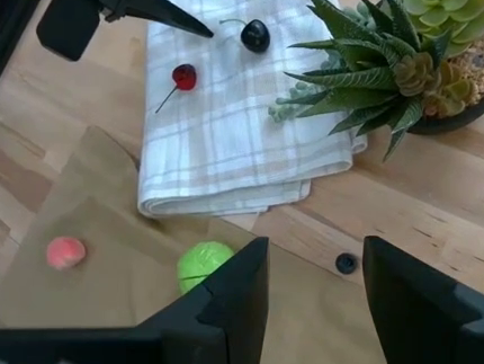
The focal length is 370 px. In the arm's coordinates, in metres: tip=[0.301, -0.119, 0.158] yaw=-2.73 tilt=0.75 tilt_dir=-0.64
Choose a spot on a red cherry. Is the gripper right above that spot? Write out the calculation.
Red cherry: pixel (186, 77)
Spot straight below the gripper: (400, 274)
Offset right in the image ≈ -0.170 m
Offset up in the image ≈ 0.177 m
Image right, in the arm's axes = (cos(yaw), sin(yaw)) = (cos(-2.73), sin(-2.73)) = (-0.916, -0.400)
Image up, in the arm's axes = (-sin(yaw), cos(yaw)) = (0.400, -0.916)
Move = offset right × image right + offset up × image up = -0.170 × (-0.916, -0.400) + 0.177 × (0.400, -0.916) = (0.227, -0.094) m
New position = tip + move = (0.301, -0.119) + (0.227, -0.094) = (0.528, -0.213) m
Length of the move = √(0.227² + (-0.094)²) = 0.246 m
Lined up (within 0.02 m)? 0.246 ≥ 0.02, so no
